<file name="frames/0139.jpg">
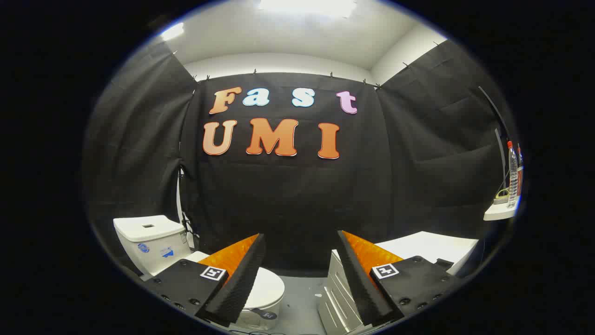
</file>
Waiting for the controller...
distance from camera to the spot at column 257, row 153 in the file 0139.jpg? Roughly 1.29 m.
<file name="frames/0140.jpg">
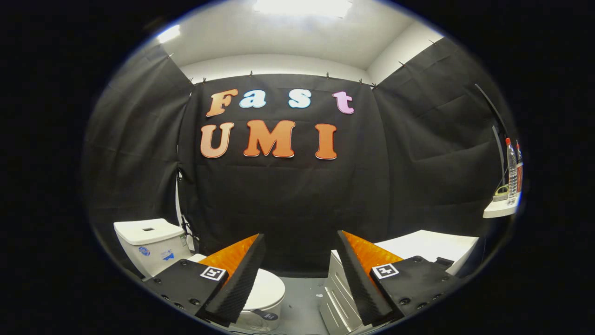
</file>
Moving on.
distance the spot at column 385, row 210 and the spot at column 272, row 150 Roughly 1.27 m.
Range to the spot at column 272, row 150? 1.30 m.
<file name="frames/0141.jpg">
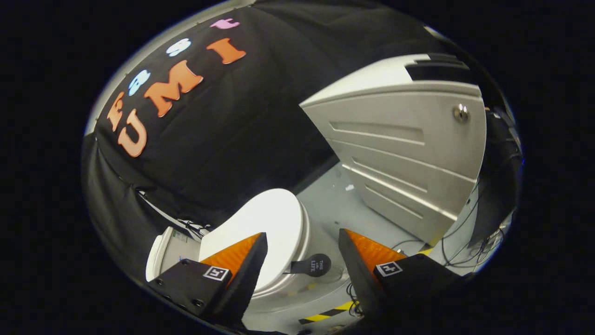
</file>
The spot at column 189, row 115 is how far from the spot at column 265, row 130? It's about 0.66 m.
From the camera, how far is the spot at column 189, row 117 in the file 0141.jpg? 0.82 m, roughly.
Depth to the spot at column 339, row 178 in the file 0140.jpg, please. The camera is 1.31 m from the spot at column 339, row 178 in the file 0140.jpg.
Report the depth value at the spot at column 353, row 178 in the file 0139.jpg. It's roughly 1.31 m from the lens.
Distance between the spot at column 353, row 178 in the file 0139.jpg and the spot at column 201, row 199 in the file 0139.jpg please My estimate is 1.60 m.
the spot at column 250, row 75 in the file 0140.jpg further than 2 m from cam Nope
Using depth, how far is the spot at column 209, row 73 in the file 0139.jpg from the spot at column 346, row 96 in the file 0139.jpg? The distance is about 1.99 m.
